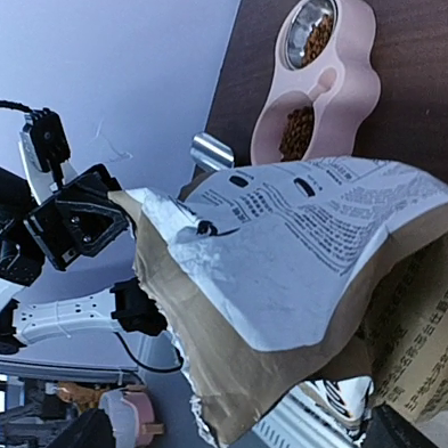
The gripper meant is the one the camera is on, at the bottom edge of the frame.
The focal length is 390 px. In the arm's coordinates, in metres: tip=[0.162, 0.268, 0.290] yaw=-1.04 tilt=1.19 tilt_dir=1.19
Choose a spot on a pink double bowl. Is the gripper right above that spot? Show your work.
Pink double bowl: pixel (337, 83)
Going straight down, the gripper lands at: (253, 428)
Error right in the image ≈ -0.111 m (as if seen from straight overhead; perspective puts the point's pixel right of the landing spot)
Error up in the image ≈ 0.321 m
Image right, in the arm's axes = (cos(yaw), sin(yaw)) = (cos(-1.04), sin(-1.04)) = (0.506, -0.862)
Image up, in the arm's axes = (-sin(yaw), cos(yaw)) = (0.862, 0.506)
Move = error right × image right + error up × image up = -0.111 × (0.506, -0.862) + 0.321 × (0.862, 0.506) = (0.221, 0.258) m
Goal = tip + move = (0.162, 0.268) + (0.221, 0.258) = (0.383, 0.526) m
Distance to move = √(0.221² + 0.258²) = 0.340 m
Lined up (within 0.02 m)? 0.340 ≥ 0.02, so no
